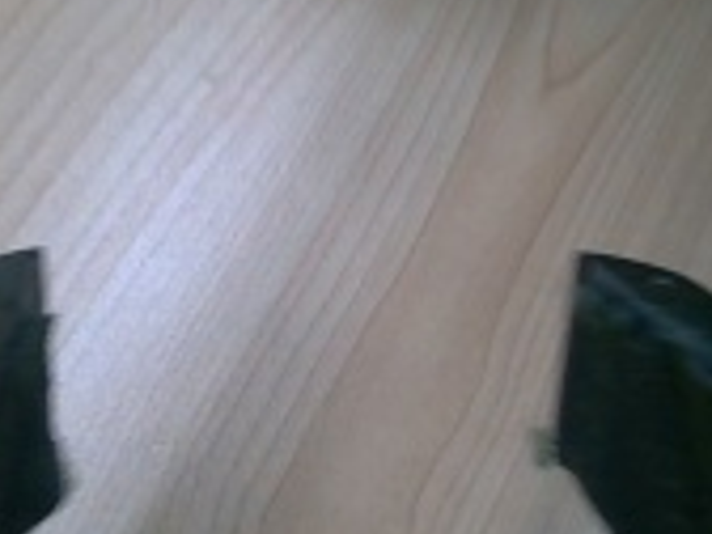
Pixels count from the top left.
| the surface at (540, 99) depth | 8 in. |
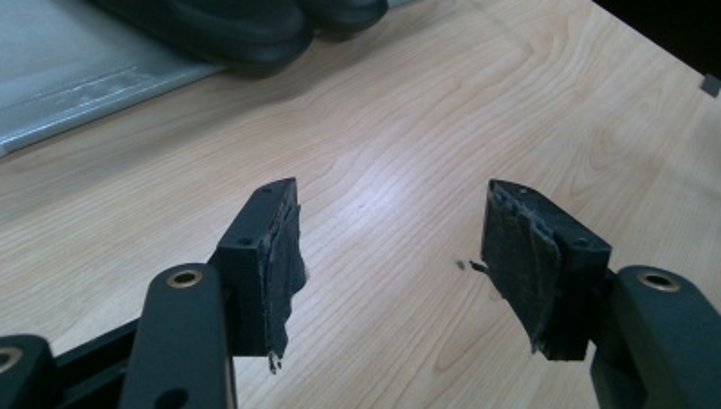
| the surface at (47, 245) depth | 7 in. |
